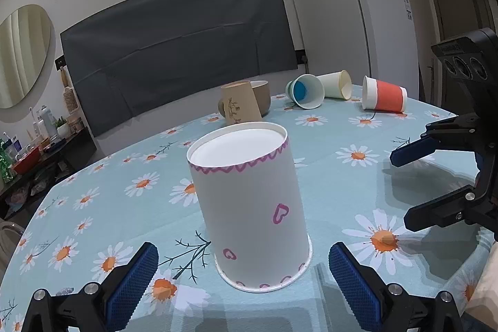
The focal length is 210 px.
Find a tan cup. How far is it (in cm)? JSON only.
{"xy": [238, 95], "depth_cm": 32.3}
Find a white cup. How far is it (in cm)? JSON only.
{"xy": [338, 85], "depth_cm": 41.0}
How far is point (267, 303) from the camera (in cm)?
12.0
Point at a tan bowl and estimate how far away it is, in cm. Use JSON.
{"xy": [261, 88], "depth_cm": 37.7}
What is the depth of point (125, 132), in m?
0.92
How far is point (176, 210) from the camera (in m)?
0.22
